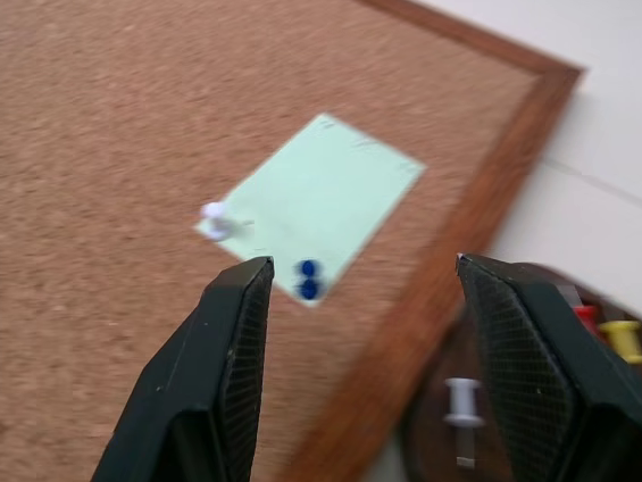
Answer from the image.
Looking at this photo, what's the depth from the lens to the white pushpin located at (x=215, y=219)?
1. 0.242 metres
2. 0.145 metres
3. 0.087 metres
2
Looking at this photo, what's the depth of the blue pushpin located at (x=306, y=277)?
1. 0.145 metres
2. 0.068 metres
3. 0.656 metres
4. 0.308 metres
1
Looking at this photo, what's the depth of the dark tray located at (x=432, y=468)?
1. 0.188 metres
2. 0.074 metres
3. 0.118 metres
3
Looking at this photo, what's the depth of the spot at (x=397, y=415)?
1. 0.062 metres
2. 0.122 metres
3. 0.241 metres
2
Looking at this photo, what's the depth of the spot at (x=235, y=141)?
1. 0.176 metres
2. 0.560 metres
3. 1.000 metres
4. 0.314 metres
1
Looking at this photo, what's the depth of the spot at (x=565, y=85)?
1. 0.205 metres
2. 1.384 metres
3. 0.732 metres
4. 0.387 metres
1
